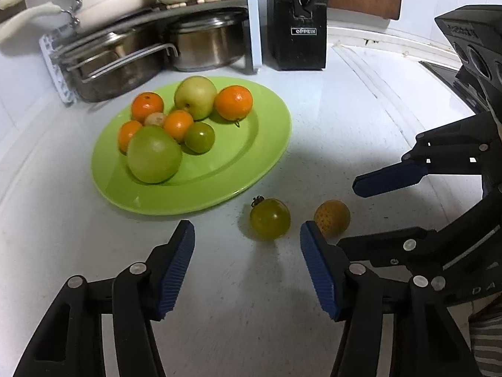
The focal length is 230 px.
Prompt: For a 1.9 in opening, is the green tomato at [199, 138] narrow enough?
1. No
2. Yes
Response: 2. Yes

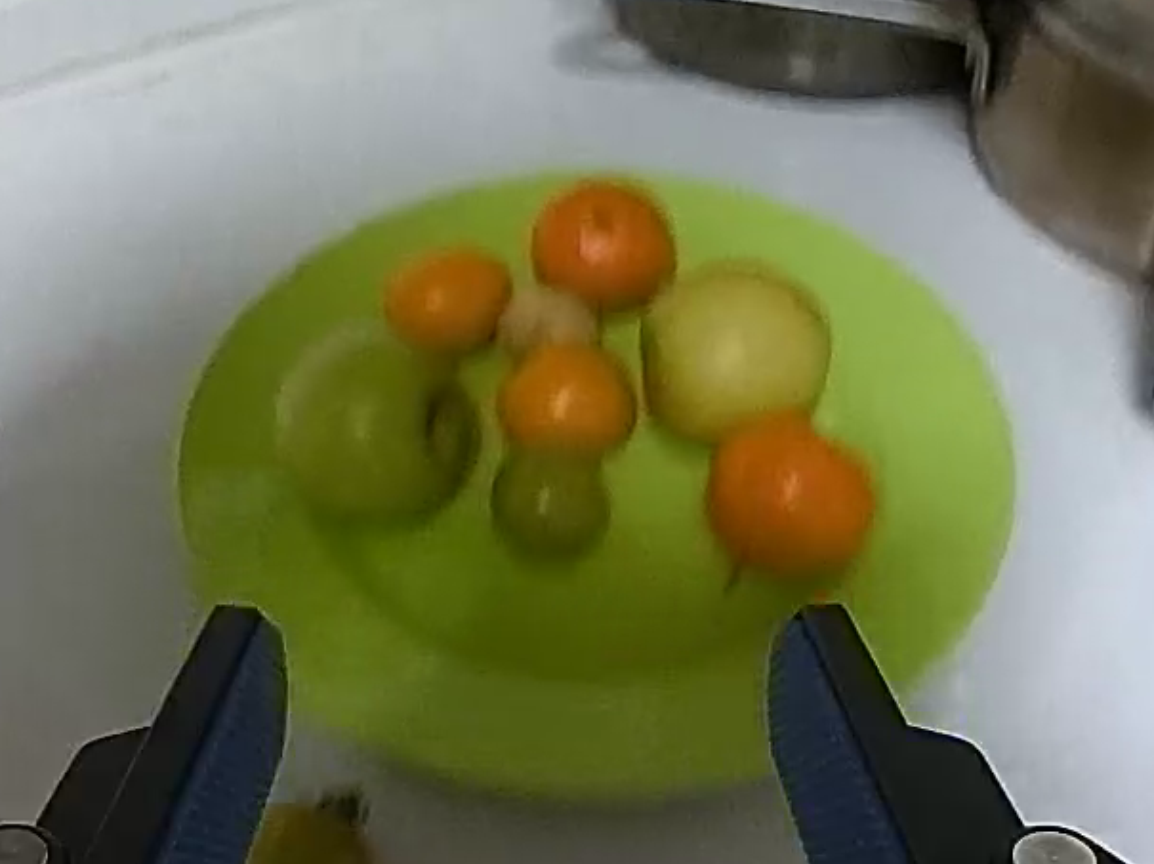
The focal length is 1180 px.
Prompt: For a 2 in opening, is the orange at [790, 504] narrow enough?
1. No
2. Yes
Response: 2. Yes

